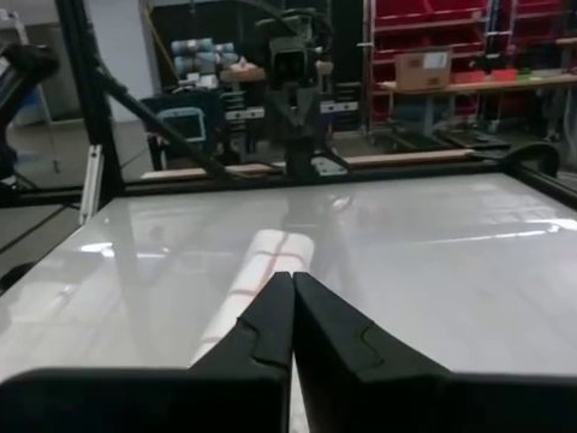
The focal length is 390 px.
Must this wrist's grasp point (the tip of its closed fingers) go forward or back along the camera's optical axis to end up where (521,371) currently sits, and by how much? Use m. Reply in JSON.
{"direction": "forward", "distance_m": 0.197}

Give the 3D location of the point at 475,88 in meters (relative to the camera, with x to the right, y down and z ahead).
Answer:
(1.293, -0.893, 2.826)

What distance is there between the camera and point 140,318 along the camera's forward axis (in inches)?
14.95

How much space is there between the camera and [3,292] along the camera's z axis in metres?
0.434

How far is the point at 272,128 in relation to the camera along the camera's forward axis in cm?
49.0

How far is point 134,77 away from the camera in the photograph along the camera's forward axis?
13.888 ft

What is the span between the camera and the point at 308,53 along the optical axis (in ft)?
1.660

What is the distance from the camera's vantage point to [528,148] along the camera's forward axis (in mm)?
731

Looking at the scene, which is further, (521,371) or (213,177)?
(213,177)

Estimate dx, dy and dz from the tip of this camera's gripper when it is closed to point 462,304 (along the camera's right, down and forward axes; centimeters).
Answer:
(16.2, 6.4, 27.2)

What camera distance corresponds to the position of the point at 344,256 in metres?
0.475

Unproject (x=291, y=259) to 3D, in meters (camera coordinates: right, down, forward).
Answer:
(0.002, 0.041, 0.379)

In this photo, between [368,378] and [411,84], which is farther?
[411,84]

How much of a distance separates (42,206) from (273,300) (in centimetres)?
81.3

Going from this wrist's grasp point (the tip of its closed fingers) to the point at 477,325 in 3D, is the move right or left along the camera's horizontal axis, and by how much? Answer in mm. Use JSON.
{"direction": "right", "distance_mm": 164}

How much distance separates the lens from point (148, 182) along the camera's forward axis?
2.479 feet

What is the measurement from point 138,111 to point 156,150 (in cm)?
196.2

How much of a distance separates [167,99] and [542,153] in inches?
91.51

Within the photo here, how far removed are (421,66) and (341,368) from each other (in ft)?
10.177

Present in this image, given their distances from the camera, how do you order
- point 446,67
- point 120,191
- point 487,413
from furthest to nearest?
1. point 446,67
2. point 120,191
3. point 487,413

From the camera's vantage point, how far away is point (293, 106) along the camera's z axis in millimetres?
489

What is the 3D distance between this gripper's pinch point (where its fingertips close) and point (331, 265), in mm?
354

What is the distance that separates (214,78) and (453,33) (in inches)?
111.27

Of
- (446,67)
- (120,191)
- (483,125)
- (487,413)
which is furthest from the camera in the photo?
(483,125)

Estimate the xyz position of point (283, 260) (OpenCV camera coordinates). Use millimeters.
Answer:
(-6, 42, 377)

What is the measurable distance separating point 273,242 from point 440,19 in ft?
14.791

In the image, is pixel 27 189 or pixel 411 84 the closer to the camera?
pixel 27 189
